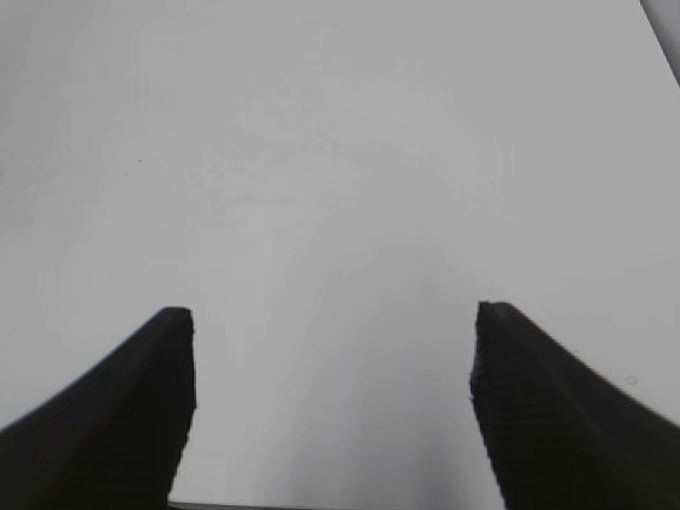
closer to camera (pixel 4,83 vs pixel 154,298) = pixel 154,298
nearer of pixel 22,337 and pixel 243,214 = pixel 22,337
3D dist pixel 4,83 to pixel 139,250 (cm) = 23.4
pixel 17,170 z-depth (cm) = 46.1
distance camera to pixel 420,325 (cm) = 39.3
pixel 139,250 z-depth (cm) = 42.0
